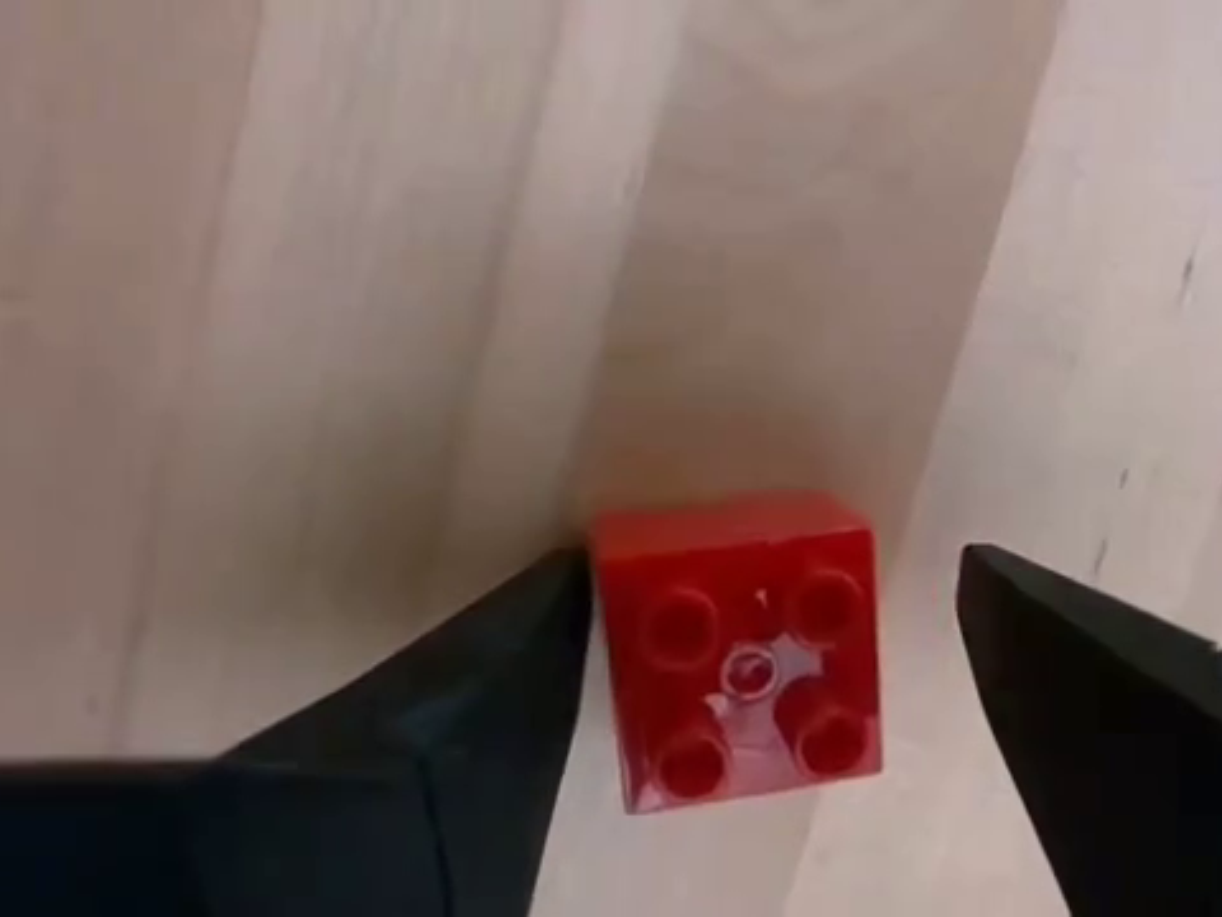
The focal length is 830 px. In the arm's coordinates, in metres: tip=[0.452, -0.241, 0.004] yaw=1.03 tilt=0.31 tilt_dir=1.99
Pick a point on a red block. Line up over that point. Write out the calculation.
Red block: at (739, 648)
Where the gripper would land: (765, 600)
Gap right in the image ≈ -0.006 m
Gap up in the image ≈ -0.001 m
Image right, in the arm's axes = (cos(yaw), sin(yaw)) = (cos(1.03), sin(1.03)) = (0.515, 0.857)
Image up, in the arm's axes = (-sin(yaw), cos(yaw)) = (-0.857, 0.515)
Move = gap right × image right + gap up × image up = -0.006 × (0.515, 0.857) + (-0.001) × (-0.857, 0.515) = (-0.002, -0.006) m
Goal = tip + move = (0.452, -0.241) + (-0.002, -0.006) = (0.450, -0.247) m
Distance to move = √((-0.002)² + (-0.006)²) = 0.006 m
Lined up before the move (within 0.02 m)? 0.006 < 0.02, so yes
